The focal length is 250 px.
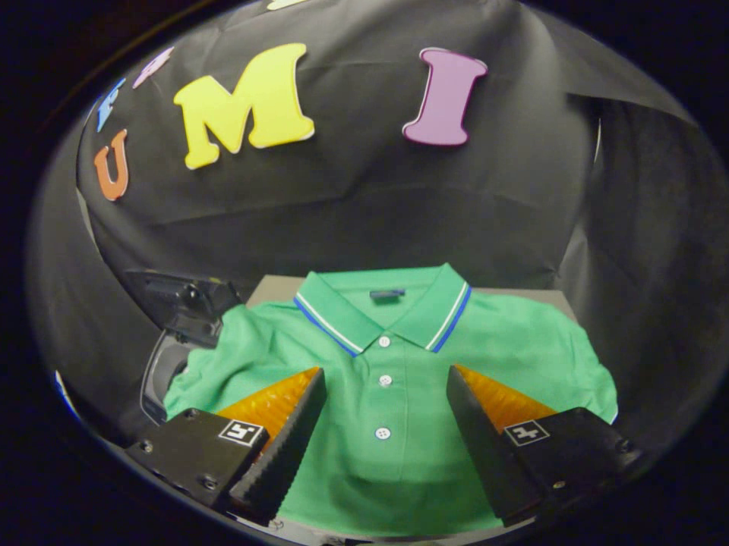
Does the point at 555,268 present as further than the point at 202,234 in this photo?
No

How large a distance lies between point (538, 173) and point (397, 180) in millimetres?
318

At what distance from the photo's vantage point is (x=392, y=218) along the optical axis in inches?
22.60

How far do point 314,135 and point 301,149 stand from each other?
1.84 inches

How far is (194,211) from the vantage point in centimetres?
56.4

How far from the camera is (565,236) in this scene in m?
0.432

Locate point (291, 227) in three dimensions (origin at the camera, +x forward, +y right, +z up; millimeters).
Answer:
(606, -192, 136)

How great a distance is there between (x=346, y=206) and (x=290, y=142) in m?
0.223

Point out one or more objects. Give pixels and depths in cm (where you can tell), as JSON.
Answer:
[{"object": "grey flat tabletop", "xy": [278, 287], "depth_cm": 25.6}, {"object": "white-and-blue striped collar", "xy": [438, 318]}]

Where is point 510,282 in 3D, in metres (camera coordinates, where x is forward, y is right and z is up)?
(0.585, 0.399, -0.029)

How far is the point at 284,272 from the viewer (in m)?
0.733

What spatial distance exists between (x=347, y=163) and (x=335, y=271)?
14.13 inches

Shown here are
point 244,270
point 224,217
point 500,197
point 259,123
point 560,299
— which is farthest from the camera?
point 244,270

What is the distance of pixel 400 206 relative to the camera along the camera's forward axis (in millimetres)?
548

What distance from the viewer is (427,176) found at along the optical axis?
48.3 centimetres

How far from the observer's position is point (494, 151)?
40.1 centimetres

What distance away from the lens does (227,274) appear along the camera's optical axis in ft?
2.490

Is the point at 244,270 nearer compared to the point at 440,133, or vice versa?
the point at 440,133
